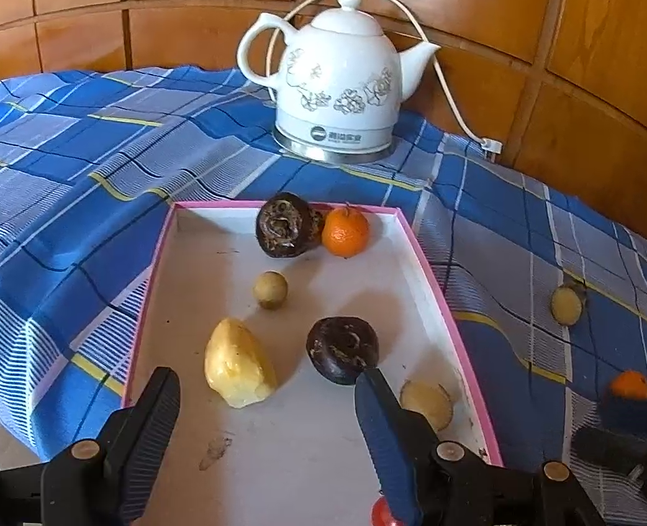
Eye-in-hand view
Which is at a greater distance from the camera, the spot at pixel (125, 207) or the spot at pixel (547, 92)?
spot at pixel (547, 92)
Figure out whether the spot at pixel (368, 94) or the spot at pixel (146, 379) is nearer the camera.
spot at pixel (146, 379)
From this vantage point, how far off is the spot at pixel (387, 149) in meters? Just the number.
0.461
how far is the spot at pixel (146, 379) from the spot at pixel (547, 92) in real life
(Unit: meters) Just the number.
0.605
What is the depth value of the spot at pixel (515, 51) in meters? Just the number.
0.441
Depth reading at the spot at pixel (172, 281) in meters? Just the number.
0.254
